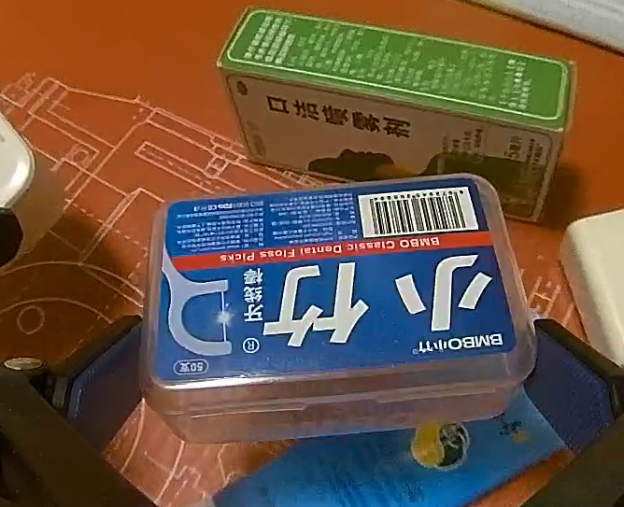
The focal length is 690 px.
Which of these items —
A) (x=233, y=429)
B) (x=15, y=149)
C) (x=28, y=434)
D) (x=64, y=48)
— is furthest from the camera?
(x=64, y=48)

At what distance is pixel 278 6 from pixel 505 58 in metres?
0.136

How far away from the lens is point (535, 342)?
12.2cm

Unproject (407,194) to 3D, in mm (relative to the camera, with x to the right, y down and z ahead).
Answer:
(19, -11, 135)

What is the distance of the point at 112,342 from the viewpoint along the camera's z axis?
120mm

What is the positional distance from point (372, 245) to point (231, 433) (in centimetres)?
4.4

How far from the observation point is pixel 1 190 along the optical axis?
0.180 meters

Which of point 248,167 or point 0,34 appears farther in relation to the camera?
point 0,34

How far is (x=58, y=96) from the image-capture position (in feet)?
0.976

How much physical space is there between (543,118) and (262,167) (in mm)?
111

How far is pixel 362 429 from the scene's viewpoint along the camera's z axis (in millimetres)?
129

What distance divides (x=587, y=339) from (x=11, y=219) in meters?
0.178

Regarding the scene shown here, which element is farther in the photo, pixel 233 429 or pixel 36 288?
pixel 36 288

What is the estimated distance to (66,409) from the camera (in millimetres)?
98

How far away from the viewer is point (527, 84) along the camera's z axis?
20.1 cm

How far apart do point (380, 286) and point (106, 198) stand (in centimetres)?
17.2

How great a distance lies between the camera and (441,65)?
20.8 cm

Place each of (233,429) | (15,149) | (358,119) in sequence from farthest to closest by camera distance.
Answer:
(358,119)
(15,149)
(233,429)

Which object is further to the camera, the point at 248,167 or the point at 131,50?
the point at 131,50

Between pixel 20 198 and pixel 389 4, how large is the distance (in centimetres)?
19.2

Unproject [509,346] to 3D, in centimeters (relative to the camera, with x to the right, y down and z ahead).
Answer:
(3.4, 1.7, 11.7)

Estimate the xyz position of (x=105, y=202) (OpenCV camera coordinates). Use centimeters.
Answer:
(-8.1, -1.9, 26.7)

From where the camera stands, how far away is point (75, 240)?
0.260 meters
